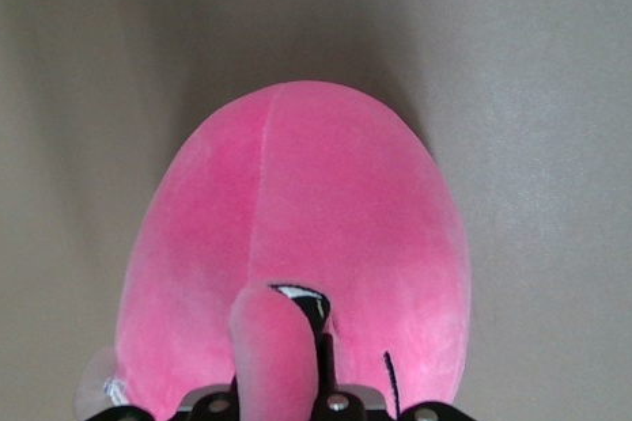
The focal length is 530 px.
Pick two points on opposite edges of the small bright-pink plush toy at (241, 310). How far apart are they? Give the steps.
Actual size ≈ 14.5 cm
Opposite edges: (120, 382), (446, 189)
Size in the image = √((446 − 120)² + (382 − 189)²) = 379 px
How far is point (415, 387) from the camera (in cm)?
18.1
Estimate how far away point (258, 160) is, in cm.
19.0
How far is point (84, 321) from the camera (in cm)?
34.4
